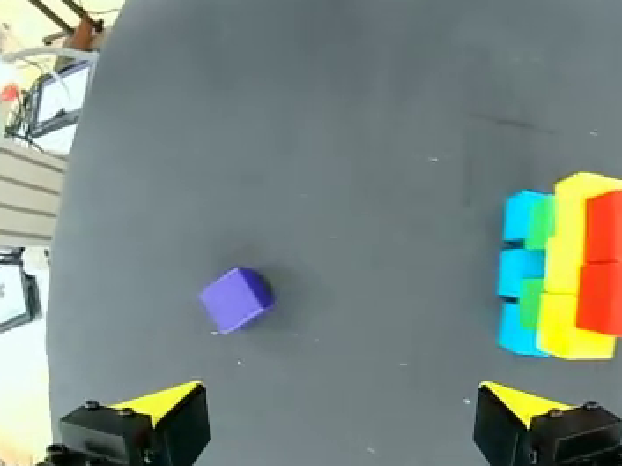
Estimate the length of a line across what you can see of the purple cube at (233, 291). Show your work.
Actual span ≈ 3.0 cm
Edges: (224, 275), (250, 319)
Span in pixels = √((250 − 224)² + (319 − 275)²) = 51 px
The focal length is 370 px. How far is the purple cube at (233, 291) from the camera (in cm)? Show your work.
Distance = focal length × actual span / span in pixels = 370 × 3.0 / 51 = 21.8 cm
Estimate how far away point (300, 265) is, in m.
0.239
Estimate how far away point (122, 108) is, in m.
0.250
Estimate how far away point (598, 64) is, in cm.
23.9
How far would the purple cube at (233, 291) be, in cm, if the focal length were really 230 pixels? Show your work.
Distance = focal length × actual span / span in pixels = 230 × 3.0 / 51 = 13.5 cm
